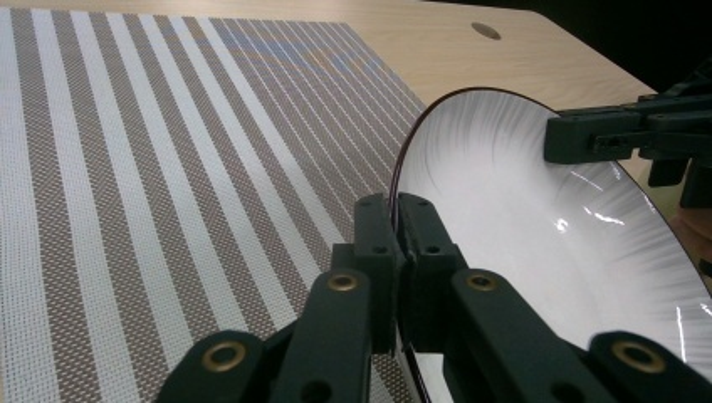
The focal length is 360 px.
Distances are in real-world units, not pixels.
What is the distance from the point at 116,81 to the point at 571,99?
0.489 metres

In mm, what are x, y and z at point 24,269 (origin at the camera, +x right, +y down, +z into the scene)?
(-141, 29, 153)

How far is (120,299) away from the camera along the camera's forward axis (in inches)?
6.16

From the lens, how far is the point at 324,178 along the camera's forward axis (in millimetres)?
240

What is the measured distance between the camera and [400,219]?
0.320 feet

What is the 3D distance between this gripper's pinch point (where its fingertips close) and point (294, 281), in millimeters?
92

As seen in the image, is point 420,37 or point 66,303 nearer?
point 66,303

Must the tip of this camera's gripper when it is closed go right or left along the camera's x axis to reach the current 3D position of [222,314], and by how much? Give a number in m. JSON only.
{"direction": "left", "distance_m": 0.071}

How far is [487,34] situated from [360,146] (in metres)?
0.383

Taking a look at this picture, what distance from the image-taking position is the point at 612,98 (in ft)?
1.677

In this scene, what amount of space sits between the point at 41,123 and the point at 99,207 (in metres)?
0.071

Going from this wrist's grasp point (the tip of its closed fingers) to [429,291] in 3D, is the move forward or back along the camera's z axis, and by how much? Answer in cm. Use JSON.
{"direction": "back", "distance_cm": 3.6}

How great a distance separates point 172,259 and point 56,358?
55 millimetres

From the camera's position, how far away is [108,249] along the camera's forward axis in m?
0.169

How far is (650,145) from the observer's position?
172 millimetres

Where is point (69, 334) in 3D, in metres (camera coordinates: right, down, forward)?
(-0.113, 0.053, 0.143)

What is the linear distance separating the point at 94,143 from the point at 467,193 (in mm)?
207

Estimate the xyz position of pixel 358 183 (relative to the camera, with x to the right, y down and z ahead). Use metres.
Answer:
(0.002, -0.011, 0.246)

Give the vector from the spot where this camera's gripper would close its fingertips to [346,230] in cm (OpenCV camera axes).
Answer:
(-1.6, 1.2, 10.5)

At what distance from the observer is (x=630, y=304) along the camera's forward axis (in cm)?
17.8

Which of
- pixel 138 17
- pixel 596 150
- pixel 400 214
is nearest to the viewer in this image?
pixel 400 214

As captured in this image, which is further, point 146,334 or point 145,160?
point 145,160

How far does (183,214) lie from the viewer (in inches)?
7.60

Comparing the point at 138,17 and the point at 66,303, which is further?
the point at 138,17

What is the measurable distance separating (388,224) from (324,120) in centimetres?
20.3

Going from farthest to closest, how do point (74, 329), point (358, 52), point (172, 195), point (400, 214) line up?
point (358, 52)
point (172, 195)
point (74, 329)
point (400, 214)

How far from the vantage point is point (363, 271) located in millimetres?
78
